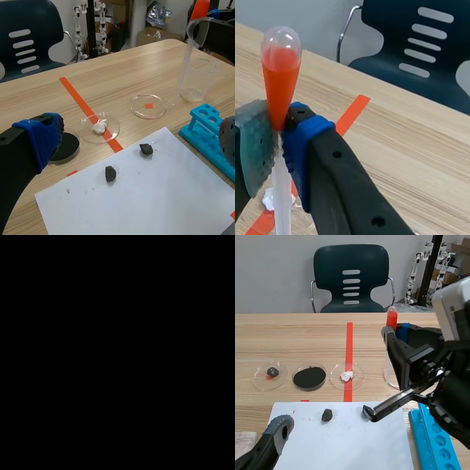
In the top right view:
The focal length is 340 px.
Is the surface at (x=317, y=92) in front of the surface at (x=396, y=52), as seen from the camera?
Yes.
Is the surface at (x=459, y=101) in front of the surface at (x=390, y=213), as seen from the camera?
No.
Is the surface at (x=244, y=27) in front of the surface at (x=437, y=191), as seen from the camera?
No.
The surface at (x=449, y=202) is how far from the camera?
Approx. 16.5 inches.
